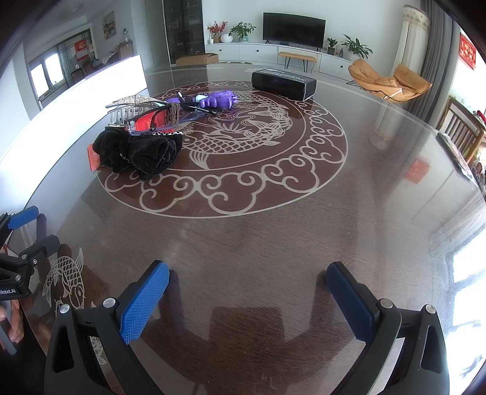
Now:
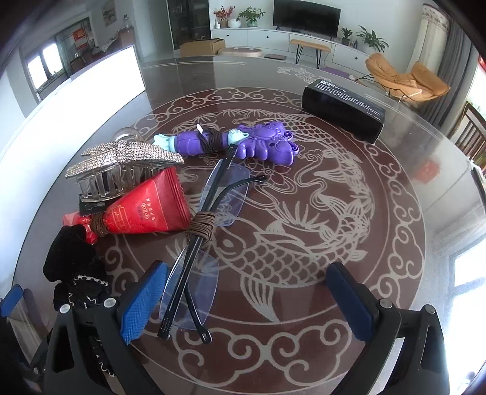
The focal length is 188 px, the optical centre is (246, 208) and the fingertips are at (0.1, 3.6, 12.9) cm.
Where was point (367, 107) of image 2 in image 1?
[297, 77]
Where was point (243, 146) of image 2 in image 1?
[203, 100]
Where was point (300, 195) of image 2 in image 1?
[235, 120]
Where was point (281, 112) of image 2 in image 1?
[237, 91]
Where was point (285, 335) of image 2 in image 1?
[212, 176]
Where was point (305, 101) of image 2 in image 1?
[253, 81]
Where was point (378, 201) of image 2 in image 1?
[296, 124]
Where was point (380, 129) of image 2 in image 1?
[304, 88]
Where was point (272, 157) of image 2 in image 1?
[219, 104]
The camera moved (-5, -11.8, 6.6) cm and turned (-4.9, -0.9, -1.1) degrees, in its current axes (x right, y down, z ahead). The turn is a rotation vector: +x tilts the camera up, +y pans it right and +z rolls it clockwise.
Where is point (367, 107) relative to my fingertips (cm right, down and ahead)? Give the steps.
Match in image 1: (297, 77)
Lens distortion: too large to triangulate
Depth ~ 16.2 cm
Right of the camera ~ 14.2 cm
Down from the camera ~ -11.9 cm
From the fingertips = (right, down, depth) - fingertips = (14.2, -11.9, 16.2) - (0.1, 3.6, 12.9) = (14.1, -15.5, 3.3) cm
Between the fingers? no
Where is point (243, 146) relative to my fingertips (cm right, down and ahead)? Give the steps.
Match in image 1: (203, 100)
Lens distortion: too large to triangulate
Depth ~ 14.1 cm
Right of the camera ~ -0.2 cm
Down from the camera ~ -4.9 cm
From the fingertips = (right, down, depth) - fingertips = (-0.2, -4.9, 14.1) - (0.1, 3.6, 12.9) = (-0.3, -8.5, 1.2) cm
Between the fingers? no
